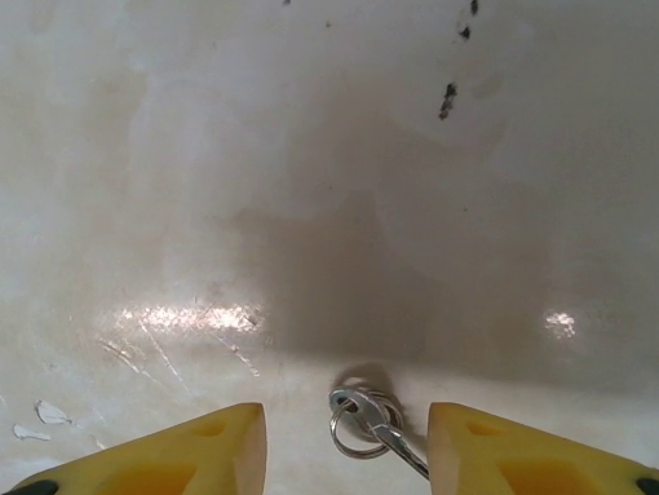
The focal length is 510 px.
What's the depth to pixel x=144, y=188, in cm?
10.6
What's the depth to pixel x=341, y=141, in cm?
9.5
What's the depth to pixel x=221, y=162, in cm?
10.1
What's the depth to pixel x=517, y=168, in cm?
9.1
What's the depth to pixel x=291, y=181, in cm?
10.0
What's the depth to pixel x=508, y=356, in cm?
10.3
